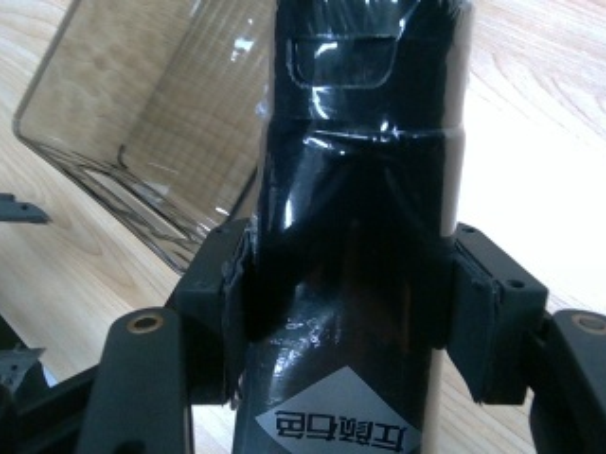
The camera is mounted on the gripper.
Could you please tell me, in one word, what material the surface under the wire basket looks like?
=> Wood
What's the distance from my viewpoint to the glossy black packet located at (360, 190) (cm)?
=> 7 cm
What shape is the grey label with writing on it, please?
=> A diamond
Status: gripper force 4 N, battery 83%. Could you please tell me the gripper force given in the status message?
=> 4 N
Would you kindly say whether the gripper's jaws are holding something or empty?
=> Holding something
